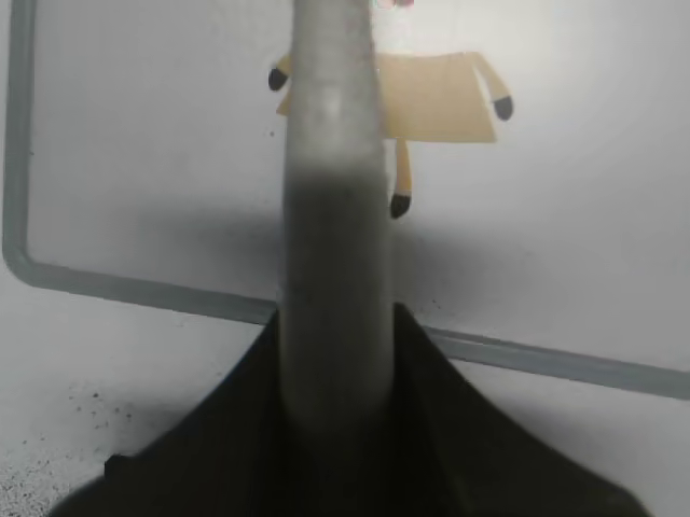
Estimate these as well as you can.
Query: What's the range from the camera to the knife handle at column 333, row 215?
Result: approx. 7.0 centimeters
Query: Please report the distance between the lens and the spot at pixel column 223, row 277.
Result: approx. 16.0 centimeters
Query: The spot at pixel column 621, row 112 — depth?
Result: approx. 13.8 centimeters
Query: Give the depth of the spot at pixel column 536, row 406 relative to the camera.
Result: approx. 15.5 centimeters
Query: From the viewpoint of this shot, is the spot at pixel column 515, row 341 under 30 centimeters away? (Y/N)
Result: Y
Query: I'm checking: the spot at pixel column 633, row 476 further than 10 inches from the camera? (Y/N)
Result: N
